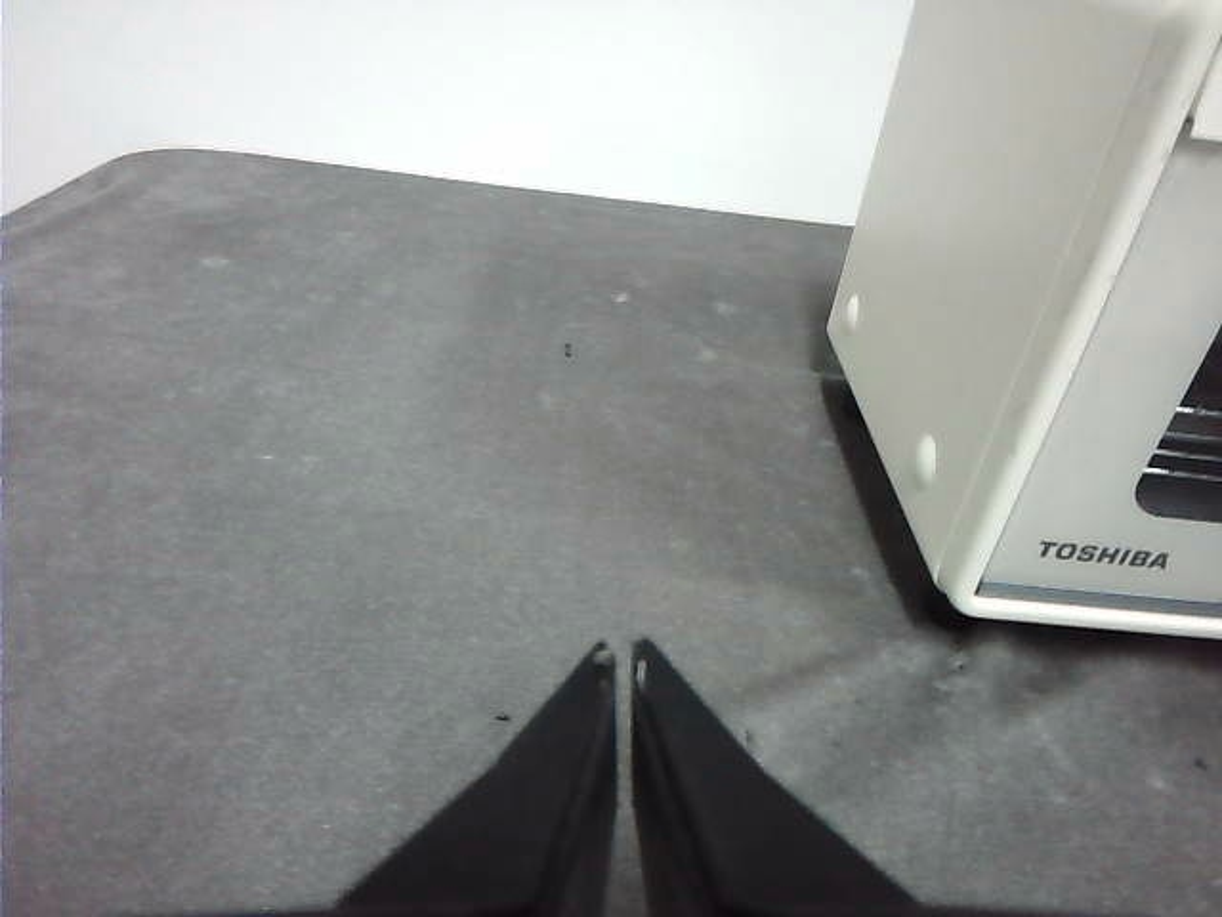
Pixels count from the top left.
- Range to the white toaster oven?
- 240mm
